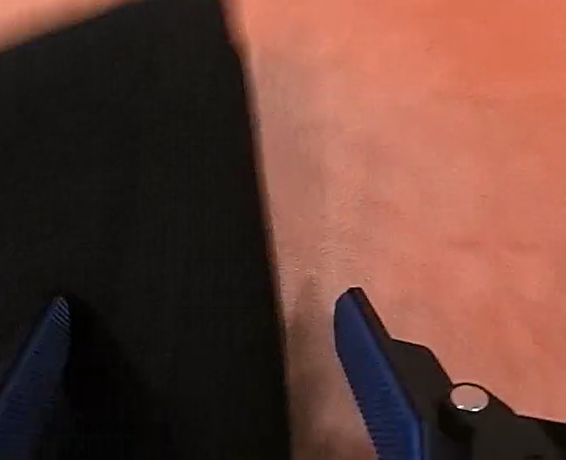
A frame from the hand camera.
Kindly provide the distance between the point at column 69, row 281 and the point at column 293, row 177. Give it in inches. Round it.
3 inches
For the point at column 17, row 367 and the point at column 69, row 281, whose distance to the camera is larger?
The point at column 69, row 281
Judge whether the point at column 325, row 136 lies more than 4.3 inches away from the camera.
Yep
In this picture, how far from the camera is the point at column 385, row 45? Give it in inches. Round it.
7 inches
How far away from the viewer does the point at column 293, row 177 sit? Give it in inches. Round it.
6 inches
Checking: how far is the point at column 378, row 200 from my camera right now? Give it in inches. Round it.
6 inches
